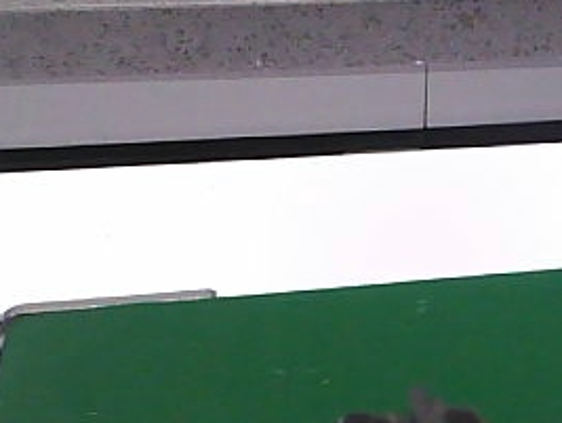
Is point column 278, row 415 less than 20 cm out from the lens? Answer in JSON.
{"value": false}
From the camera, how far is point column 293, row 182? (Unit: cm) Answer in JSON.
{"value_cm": 56.5}
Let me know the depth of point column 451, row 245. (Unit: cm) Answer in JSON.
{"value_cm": 51.5}
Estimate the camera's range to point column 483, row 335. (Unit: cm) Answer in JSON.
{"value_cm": 36.8}
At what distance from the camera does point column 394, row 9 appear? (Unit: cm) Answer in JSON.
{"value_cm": 52.2}
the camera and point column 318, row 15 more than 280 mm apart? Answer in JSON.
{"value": true}
